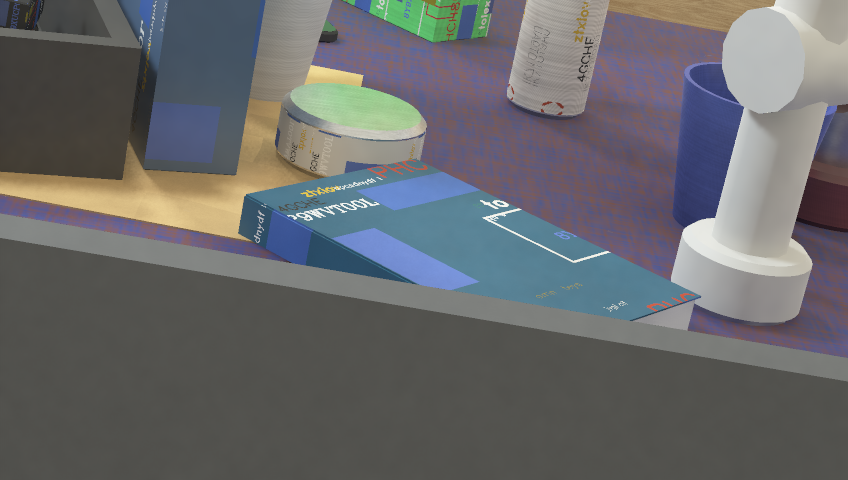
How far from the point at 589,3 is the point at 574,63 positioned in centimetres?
4.1

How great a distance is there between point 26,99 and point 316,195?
159 mm

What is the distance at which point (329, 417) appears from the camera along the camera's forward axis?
0.689 m

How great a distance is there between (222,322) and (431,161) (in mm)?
569

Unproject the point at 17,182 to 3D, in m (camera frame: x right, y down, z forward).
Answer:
(-0.213, -0.030, 1.077)

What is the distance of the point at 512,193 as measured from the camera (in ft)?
3.969

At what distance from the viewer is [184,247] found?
26.94 inches

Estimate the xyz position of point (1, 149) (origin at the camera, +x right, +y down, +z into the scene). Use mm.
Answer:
(-222, -48, 1081)

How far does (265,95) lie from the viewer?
127.4 cm

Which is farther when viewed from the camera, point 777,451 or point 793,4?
point 793,4

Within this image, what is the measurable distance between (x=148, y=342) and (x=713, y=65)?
0.627 m

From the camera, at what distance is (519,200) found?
1.201 meters

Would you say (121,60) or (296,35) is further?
(296,35)

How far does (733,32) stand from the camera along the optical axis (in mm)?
1062

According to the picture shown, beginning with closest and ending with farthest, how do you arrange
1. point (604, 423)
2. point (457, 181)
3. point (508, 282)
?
point (604, 423), point (508, 282), point (457, 181)

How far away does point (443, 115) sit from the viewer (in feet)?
4.333

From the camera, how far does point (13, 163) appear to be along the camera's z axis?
1.086 meters
